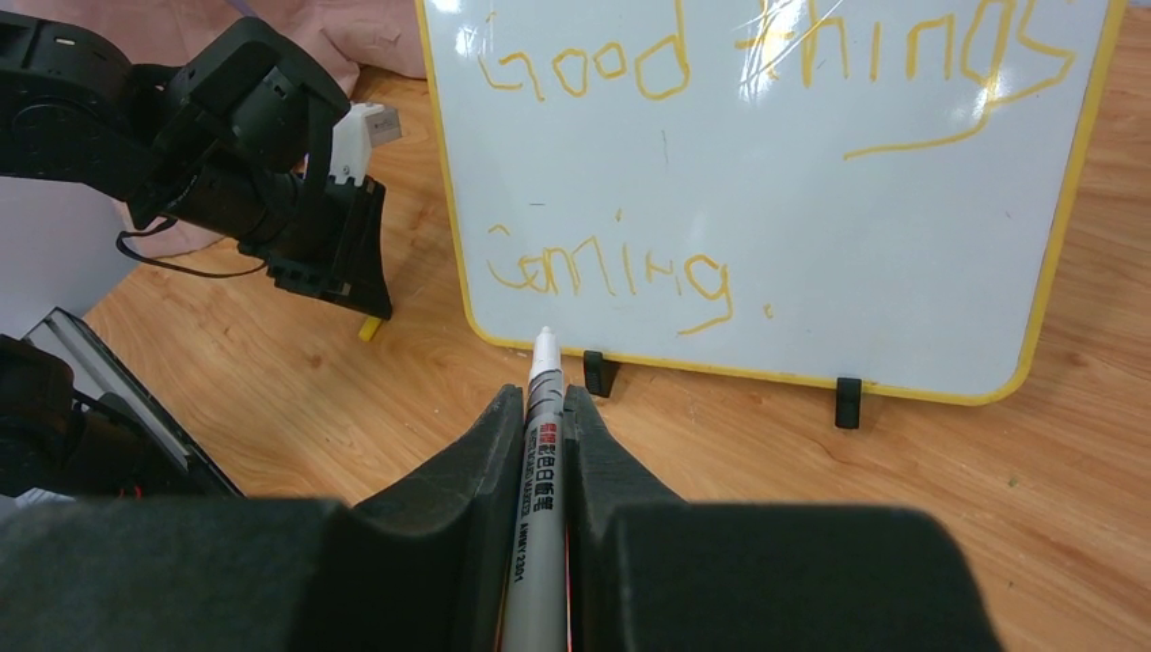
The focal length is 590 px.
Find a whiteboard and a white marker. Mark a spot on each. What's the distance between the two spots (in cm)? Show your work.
Whiteboard: pixel (760, 177), depth ≈ 31.4 cm
White marker: pixel (534, 607), depth ≈ 8.6 cm
Gap across the image ≈ 16.2 cm
Depth gap = 31.4 - 8.6 = 22.8 cm
Straight-line distance = √(gap across the image² + depth gap²) = √(16.2² + 22.8²) = 28.0 cm
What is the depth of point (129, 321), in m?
0.63
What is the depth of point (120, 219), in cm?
69.4
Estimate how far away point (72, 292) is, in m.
0.69
